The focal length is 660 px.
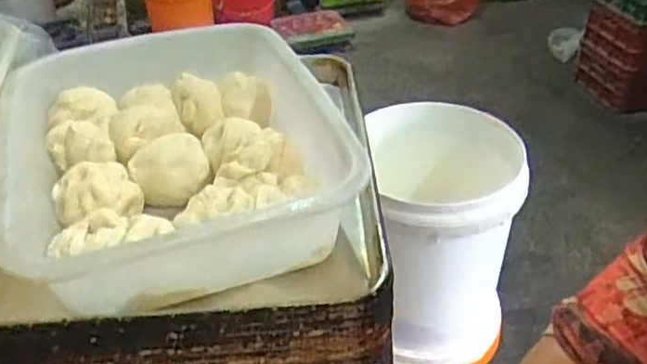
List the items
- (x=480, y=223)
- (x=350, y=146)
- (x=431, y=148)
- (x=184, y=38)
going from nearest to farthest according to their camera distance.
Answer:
(x=350, y=146), (x=184, y=38), (x=480, y=223), (x=431, y=148)

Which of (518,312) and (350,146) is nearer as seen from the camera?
(350,146)

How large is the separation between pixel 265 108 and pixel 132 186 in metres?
0.157

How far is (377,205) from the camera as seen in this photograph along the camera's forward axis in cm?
51.5

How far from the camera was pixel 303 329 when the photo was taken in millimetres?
470

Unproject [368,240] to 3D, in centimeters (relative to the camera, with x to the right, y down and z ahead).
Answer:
(3.5, 4.7, 52.4)

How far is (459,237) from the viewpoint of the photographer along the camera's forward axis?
1.007 metres

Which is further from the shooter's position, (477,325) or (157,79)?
(477,325)

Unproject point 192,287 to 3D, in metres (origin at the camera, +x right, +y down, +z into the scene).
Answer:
(-0.095, 0.077, 0.481)

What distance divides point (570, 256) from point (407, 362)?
3.416 ft

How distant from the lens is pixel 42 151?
613 mm

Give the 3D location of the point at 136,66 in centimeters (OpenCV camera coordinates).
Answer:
(-19.4, -12.0, 69.6)

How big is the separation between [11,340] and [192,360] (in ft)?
0.402

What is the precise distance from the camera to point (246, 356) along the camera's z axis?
1.579 feet

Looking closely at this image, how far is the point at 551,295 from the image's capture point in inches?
74.70

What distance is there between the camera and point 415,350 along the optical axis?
1.169 meters

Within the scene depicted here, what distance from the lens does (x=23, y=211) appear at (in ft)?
1.552

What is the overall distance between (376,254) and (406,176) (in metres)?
0.645

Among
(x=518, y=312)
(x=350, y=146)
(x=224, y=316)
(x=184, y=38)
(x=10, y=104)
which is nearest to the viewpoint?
(x=224, y=316)

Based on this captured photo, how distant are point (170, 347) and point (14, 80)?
30.6cm

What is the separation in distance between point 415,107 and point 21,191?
0.828 m

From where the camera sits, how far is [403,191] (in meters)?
1.176

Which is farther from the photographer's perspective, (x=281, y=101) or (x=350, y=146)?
(x=281, y=101)
